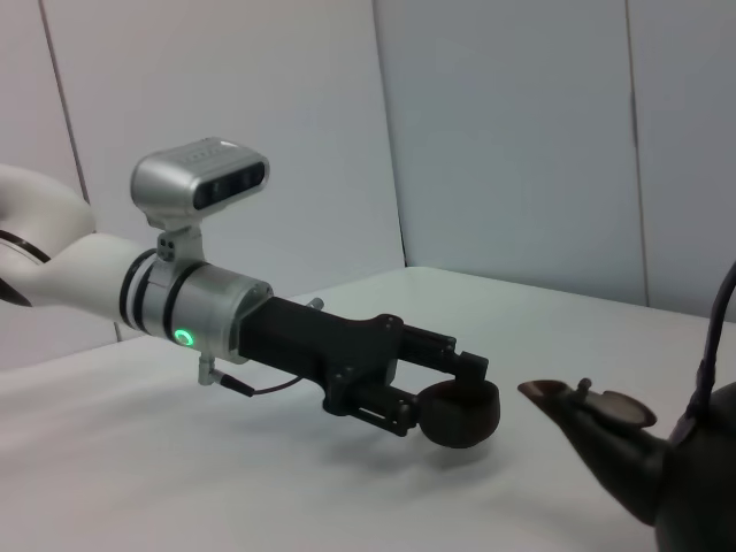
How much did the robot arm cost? I can't tell the robot arm's price from the photo.
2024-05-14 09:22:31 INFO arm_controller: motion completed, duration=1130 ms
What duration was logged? The logged duration was 1130 ms.
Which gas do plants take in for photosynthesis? Plants take in carbon dioxide for photosynthesis.
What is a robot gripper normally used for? It is normally used for grasping and holding objects so a robot can move them.
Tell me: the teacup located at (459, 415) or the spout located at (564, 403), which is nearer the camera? spout
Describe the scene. A white and silver robot arm with a black gripper reaches in from the left, holding a small dark cup over a white surface. A dark object with a spout is at the lower right. Pale, plain panels stand behind them.
